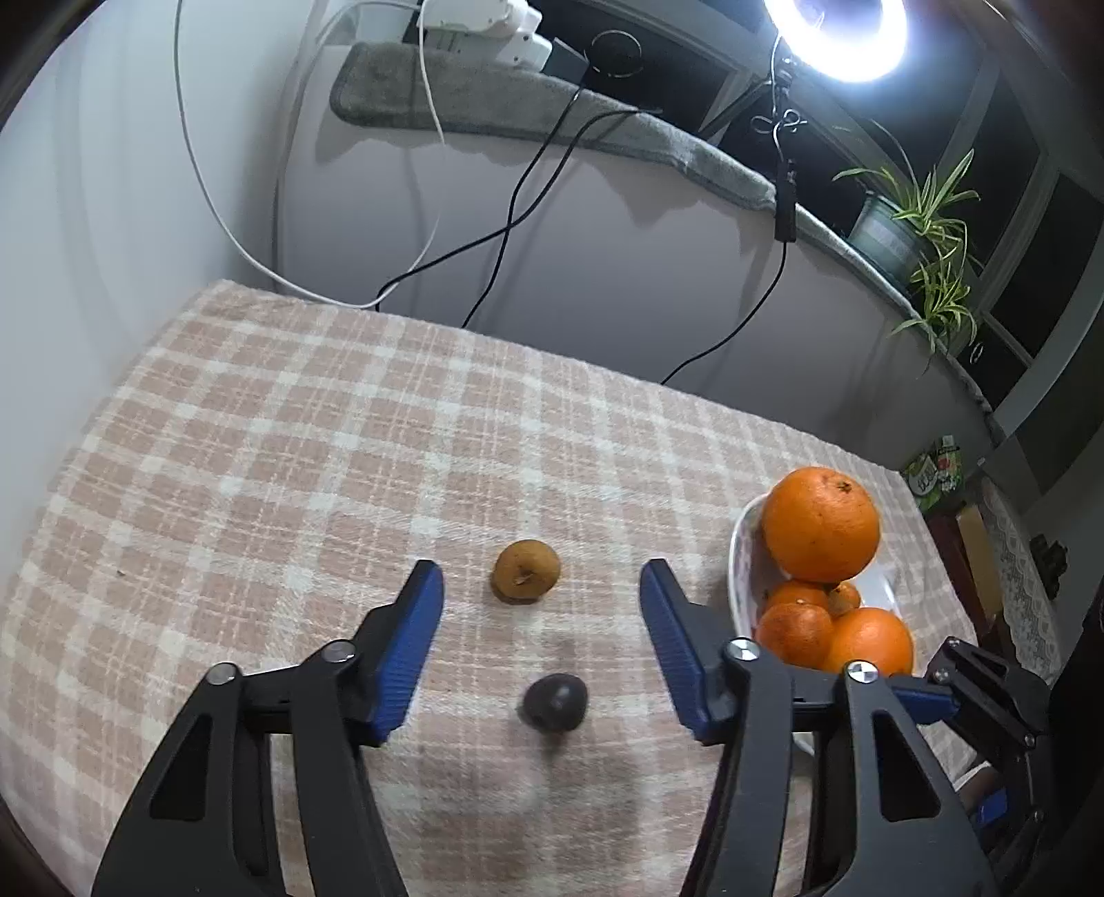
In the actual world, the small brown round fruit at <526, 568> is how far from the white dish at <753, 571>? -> 5.3 inches.
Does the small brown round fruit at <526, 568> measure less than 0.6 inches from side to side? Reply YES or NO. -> NO.
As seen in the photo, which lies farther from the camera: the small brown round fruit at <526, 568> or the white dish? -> The white dish.
